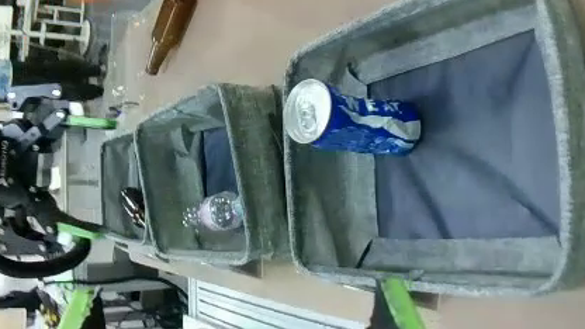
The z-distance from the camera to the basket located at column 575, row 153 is 26.0 centimeters.
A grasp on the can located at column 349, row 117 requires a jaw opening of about 4.6 centimeters.
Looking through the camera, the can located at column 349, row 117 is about 39.3 centimeters away.
